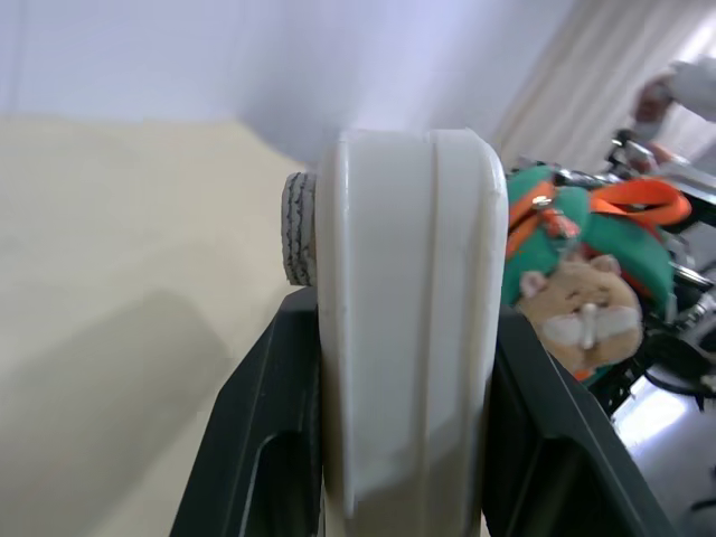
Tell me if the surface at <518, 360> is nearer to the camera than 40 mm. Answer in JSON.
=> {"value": false}
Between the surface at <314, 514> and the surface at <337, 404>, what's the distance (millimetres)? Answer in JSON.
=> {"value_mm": 15}
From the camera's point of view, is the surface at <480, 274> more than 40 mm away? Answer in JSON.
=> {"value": true}
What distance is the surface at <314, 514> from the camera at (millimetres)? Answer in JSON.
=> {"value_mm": 61}
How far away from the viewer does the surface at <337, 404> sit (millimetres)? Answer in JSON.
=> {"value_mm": 65}
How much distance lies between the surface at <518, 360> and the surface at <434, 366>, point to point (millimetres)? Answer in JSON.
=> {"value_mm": 13}
